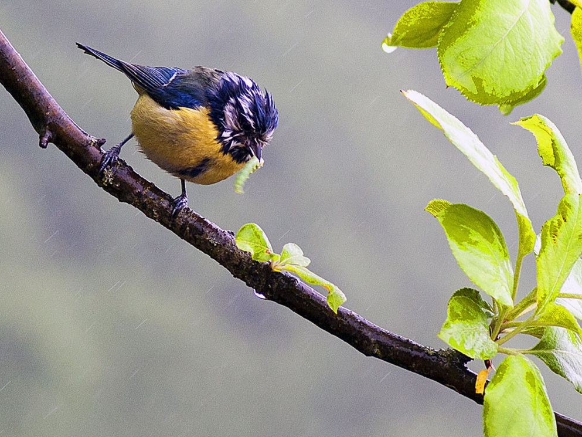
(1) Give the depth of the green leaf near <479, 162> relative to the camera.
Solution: approx. 40.2 centimetres
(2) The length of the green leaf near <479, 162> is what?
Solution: approx. 8.2 centimetres
